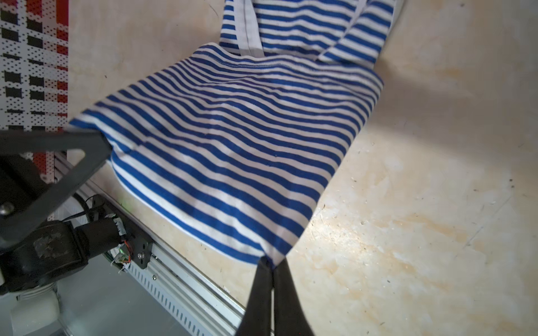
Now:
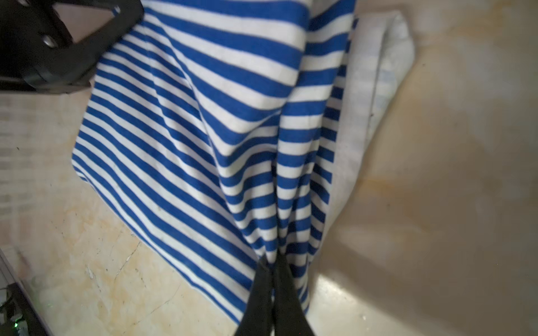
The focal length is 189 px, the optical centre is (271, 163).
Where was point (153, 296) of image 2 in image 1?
hidden
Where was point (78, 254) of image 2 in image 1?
hidden
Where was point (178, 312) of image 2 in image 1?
hidden
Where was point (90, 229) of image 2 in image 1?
hidden
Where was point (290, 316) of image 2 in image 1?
on the gripper
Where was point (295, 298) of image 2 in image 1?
on the gripper
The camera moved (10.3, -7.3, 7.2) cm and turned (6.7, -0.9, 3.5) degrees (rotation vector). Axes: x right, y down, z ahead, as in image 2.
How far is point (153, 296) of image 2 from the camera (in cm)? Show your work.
Match in image 1: hidden, so can't triangulate
Estimated depth ≈ 17.7 cm
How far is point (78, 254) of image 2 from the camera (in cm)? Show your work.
Match in image 1: hidden, so can't triangulate
Estimated depth ≈ 24.2 cm
